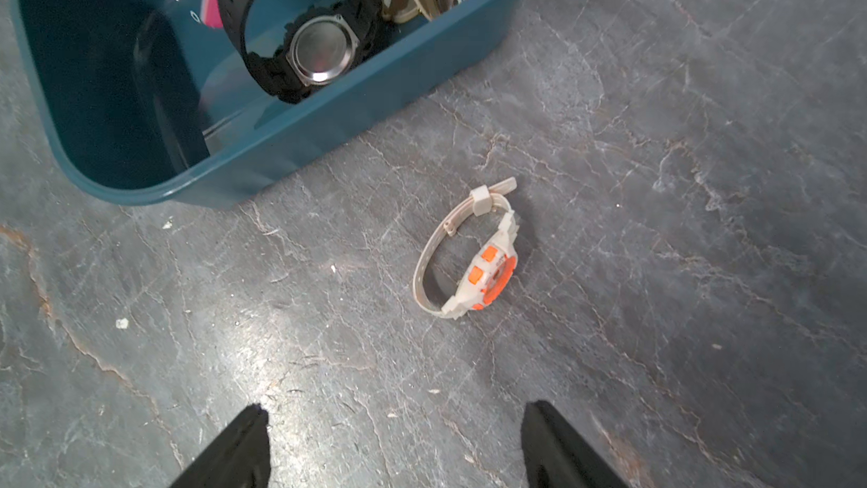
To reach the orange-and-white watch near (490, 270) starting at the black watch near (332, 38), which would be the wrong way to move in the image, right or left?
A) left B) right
A
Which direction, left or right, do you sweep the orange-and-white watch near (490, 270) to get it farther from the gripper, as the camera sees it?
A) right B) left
A
